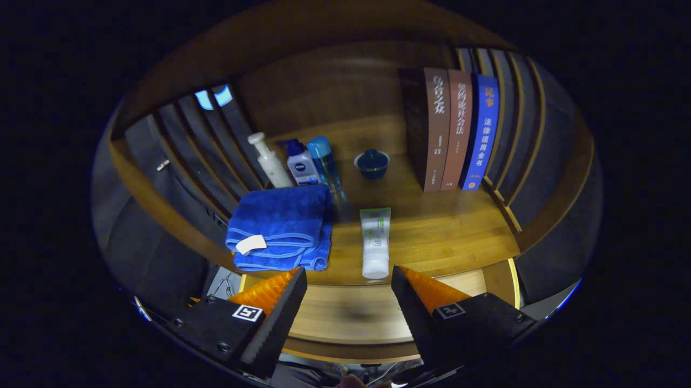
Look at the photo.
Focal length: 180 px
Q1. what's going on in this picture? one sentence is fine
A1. a two-jawed gripper with orange parts is facing a wooden surface that has a towel, some bottles, a white tube, a small blue bowl and a few thick books on it.

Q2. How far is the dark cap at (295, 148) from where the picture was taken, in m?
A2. around 0.321 metres

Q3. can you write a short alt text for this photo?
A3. a fisheye view of a wooden shelf holding books, toiletries and a blue towel, with a gripper in front.

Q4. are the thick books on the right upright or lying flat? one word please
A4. upright

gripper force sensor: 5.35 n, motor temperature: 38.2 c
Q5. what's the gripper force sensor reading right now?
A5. the gripper force sensor reads 5.35 n.

